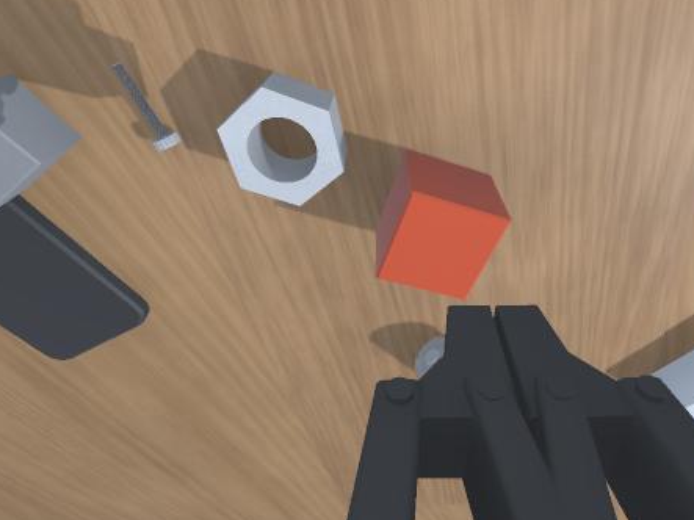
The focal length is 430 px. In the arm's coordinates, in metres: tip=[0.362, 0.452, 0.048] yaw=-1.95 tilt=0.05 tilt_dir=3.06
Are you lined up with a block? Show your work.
Block: pixel (439, 226)
Where the gripper would land: (453, 205)
Offset right in the image ≈ -0.004 m
Offset up in the image ≈ -0.008 m
Image right, in the arm's axes = (cos(yaw), sin(yaw)) = (cos(-1.95), sin(-1.95)) = (-0.370, -0.929)
Image up, in the arm's axes = (-sin(yaw), cos(yaw)) = (0.929, -0.370)
Move = offset right × image right + offset up × image up = -0.004 × (-0.370, -0.929) + (-0.008) × (0.929, -0.370) = (-0.006, 0.007) m
New position = tip + move = (0.362, 0.452) + (-0.006, 0.007) = (0.356, 0.459) m
Distance to move = √((-0.006)² + 0.007²) = 0.009 m
Lined up (within 0.02 m)? 0.009 < 0.02, so yes
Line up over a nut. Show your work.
Nut: pixel (273, 166)
Where the gripper would land: (453, 205)
Offset right in the image ≈ -0.065 m
Offset up in the image ≈ 0.003 m
Image right, in the arm's axes = (cos(yaw), sin(yaw)) = (cos(-1.95), sin(-1.95)) = (-0.370, -0.929)
Image up, in the arm's axes = (-sin(yaw), cos(yaw)) = (0.929, -0.370)
Move = offset right × image right + offset up × image up = -0.065 × (-0.370, -0.929) + 0.003 × (0.929, -0.370) = (0.027, 0.059) m
New position = tip + move = (0.362, 0.452) + (0.027, 0.059) = (0.389, 0.511) m
Distance to move = √(0.027² + 0.059²) = 0.065 m
Lined up to begin with (within 0.02 m)? 0.065 ≥ 0.02, so no
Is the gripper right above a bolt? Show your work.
Bolt: pixel (137, 96)
Where the gripper would land: (453, 205)
Offset right in the image ≈ -0.111 m
Offset up in the image ≈ 0.029 m
Image right, in the arm's axes = (cos(yaw), sin(yaw)) = (cos(-1.95), sin(-1.95)) = (-0.370, -0.929)
Image up, in the arm's axes = (-sin(yaw), cos(yaw)) = (0.929, -0.370)
Move = offset right × image right + offset up × image up = -0.111 × (-0.370, -0.929) + 0.029 × (0.929, -0.370) = (0.068, 0.092) m
New position = tip + move = (0.362, 0.452) + (0.068, 0.092) = (0.430, 0.544) m
Distance to move = √(0.068² + 0.092²) = 0.114 m
Lined up (within 0.02 m)? 0.114 ≥ 0.02, so no
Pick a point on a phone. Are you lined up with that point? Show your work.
Phone: pixel (5, 260)
Where the gripper would land: (453, 205)
Offset right in the image ≈ -0.190 m
Offset up in the image ≈ -0.041 m
Image right, in the arm's axes = (cos(yaw), sin(yaw)) = (cos(-1.95), sin(-1.95)) = (-0.370, -0.929)
Image up, in the arm's axes = (-sin(yaw), cos(yaw)) = (0.929, -0.370)
Move = offset right × image right + offset up × image up = -0.190 × (-0.370, -0.929) + (-0.041) × (0.929, -0.370) = (0.032, 0.192) m
New position = tip + move = (0.362, 0.452) + (0.032, 0.192) = (0.394, 0.644) m
Distance to move = √(0.032² + 0.192²) = 0.195 m
Lined up (within 0.02 m)? 0.195 ≥ 0.02, so no
